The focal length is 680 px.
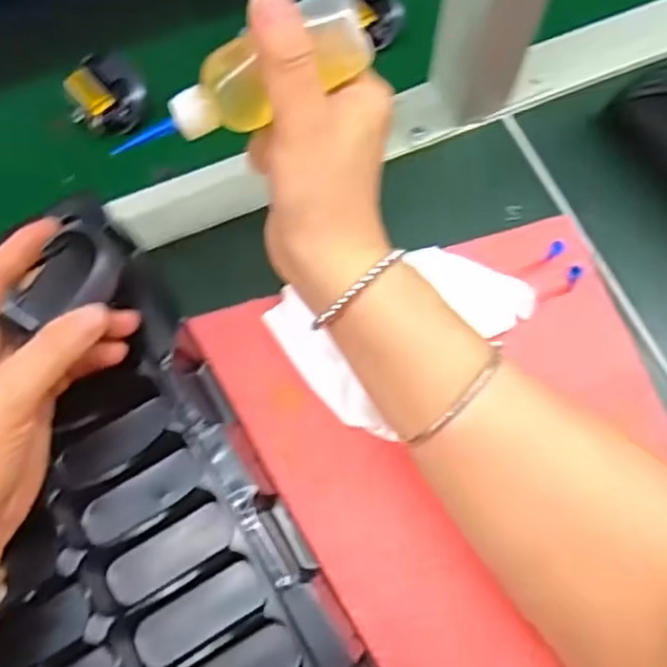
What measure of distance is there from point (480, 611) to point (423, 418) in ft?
0.333

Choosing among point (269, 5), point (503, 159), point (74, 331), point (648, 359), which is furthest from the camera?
point (503, 159)

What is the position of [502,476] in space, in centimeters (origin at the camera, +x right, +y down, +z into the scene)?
(6.7, 5.6, 28.1)

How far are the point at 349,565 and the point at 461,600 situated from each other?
0.175 ft

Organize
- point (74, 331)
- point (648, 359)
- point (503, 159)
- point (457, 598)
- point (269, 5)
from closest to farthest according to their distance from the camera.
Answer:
1. point (269, 5)
2. point (74, 331)
3. point (457, 598)
4. point (648, 359)
5. point (503, 159)

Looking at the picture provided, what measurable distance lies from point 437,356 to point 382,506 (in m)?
0.095

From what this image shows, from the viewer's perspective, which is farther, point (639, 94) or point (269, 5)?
point (639, 94)

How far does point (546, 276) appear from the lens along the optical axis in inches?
15.01

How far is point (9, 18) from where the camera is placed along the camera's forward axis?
2.485ft

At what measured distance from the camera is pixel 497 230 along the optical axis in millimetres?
398

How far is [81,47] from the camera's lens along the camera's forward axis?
82.5 cm

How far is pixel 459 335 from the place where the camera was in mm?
295

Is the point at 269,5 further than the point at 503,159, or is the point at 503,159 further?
the point at 503,159

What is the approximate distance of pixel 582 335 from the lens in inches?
14.85

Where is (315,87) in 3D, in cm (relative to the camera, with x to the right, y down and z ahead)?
(-0.7, -9.7, 26.7)

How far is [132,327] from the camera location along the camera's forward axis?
31.7 cm

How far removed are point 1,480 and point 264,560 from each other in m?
0.113

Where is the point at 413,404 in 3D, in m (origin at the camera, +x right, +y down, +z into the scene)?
(0.033, 0.029, 0.293)

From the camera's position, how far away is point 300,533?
1.110 feet

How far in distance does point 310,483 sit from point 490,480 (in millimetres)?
101

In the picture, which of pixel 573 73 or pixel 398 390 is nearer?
pixel 398 390

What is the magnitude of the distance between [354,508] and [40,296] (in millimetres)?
182

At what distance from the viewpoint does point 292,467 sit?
35.1 cm
